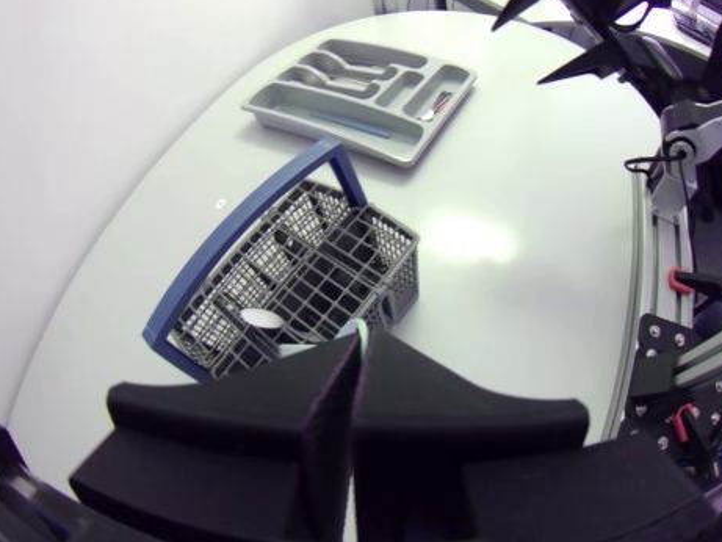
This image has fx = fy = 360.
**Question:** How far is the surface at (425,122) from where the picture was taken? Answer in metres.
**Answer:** Looks like 0.504 metres.

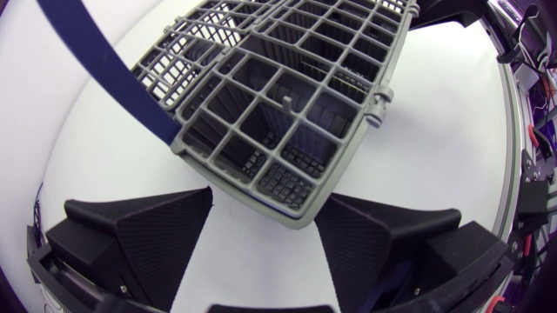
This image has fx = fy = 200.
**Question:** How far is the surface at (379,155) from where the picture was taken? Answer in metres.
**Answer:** Looks like 0.176 metres.

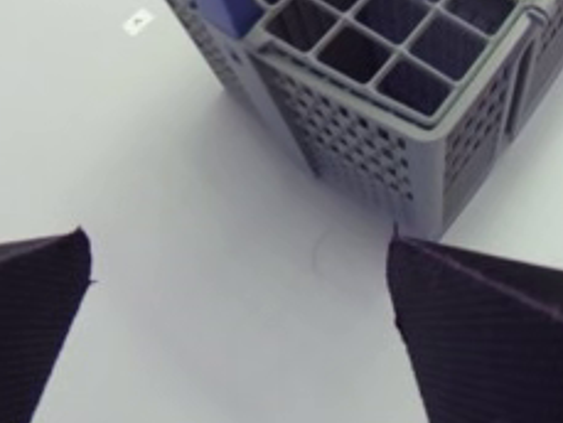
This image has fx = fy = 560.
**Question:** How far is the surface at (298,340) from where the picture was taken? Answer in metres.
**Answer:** Looks like 0.244 metres.

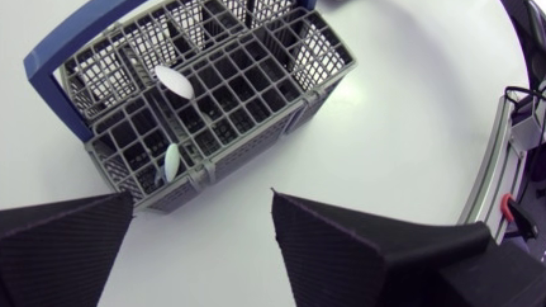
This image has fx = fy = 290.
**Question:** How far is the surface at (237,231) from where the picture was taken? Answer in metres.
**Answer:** Looks like 0.296 metres.

